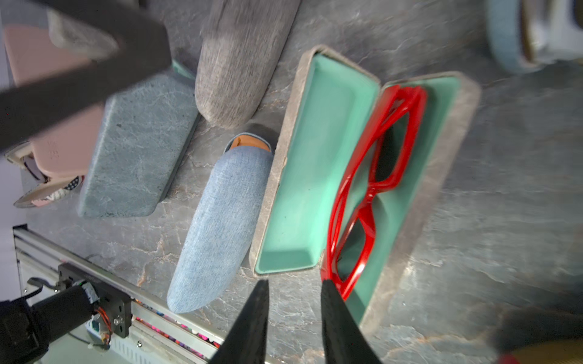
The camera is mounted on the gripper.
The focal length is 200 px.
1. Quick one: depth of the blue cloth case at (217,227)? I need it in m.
0.155 m
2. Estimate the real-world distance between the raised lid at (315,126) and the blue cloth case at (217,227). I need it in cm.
10.2 cm
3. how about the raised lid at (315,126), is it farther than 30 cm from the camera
No
